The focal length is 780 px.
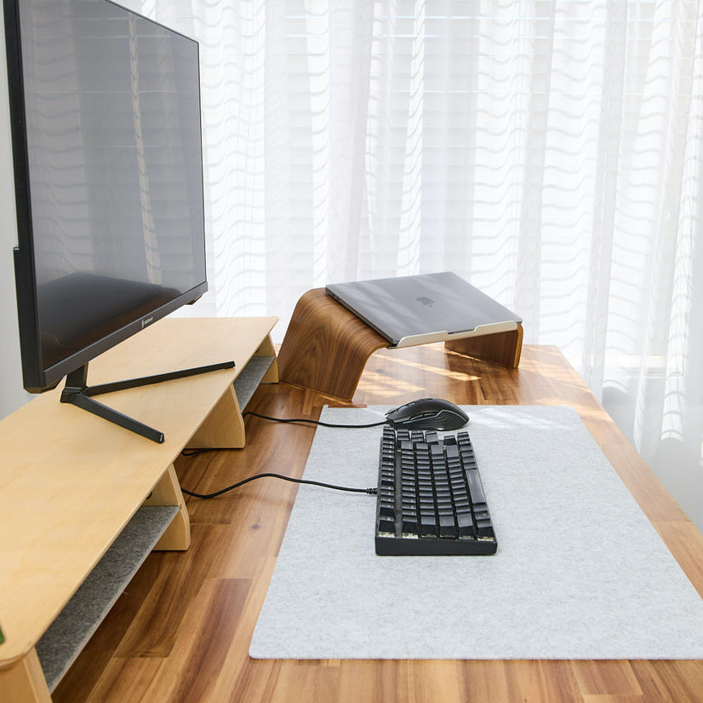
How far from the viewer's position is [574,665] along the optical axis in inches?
26.9

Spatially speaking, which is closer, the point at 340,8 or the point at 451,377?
the point at 451,377

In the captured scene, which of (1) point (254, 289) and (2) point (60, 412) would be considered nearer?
(2) point (60, 412)

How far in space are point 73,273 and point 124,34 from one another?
356mm

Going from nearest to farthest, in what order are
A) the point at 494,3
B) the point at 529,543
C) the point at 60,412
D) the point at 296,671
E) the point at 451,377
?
1. the point at 296,671
2. the point at 529,543
3. the point at 60,412
4. the point at 451,377
5. the point at 494,3

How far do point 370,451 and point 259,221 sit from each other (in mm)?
1328

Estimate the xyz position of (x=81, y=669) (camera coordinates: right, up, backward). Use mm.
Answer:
(-242, -284, -703)

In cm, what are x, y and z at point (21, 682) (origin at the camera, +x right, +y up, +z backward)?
(-23, -23, -56)

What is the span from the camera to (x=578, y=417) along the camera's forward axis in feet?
4.31

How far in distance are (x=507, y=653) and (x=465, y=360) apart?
41.2 inches

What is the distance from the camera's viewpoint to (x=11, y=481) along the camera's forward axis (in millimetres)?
822

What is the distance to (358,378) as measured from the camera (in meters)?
1.42

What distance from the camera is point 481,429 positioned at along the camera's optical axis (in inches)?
49.5

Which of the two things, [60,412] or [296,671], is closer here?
[296,671]

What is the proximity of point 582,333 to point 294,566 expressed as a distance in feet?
5.88

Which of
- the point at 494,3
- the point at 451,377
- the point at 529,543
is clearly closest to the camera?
the point at 529,543

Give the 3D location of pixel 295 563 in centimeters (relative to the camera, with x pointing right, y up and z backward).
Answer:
(-6, -23, -85)

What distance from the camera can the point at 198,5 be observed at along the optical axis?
2.23m

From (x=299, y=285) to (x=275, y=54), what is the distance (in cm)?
67

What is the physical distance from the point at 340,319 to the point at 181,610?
2.55ft

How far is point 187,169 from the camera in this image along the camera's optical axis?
1.32 metres

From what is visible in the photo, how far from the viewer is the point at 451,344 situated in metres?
1.81

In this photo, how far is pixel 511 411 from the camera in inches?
53.1
